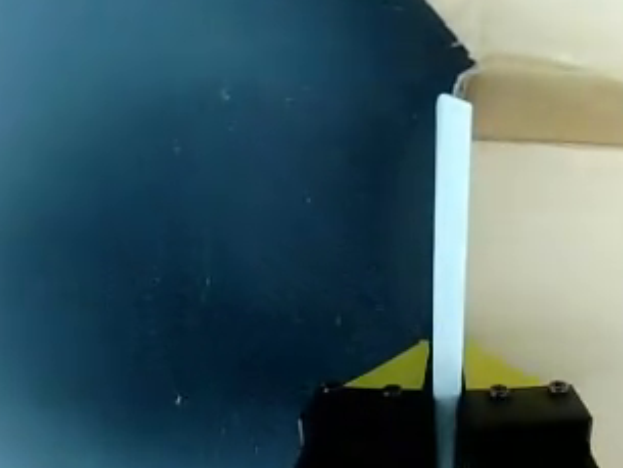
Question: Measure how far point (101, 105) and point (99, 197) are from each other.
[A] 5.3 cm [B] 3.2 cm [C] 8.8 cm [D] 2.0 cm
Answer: B

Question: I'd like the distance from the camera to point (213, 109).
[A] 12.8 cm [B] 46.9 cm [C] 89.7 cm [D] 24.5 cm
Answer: A

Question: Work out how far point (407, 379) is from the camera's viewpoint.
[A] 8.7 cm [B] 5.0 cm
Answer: A

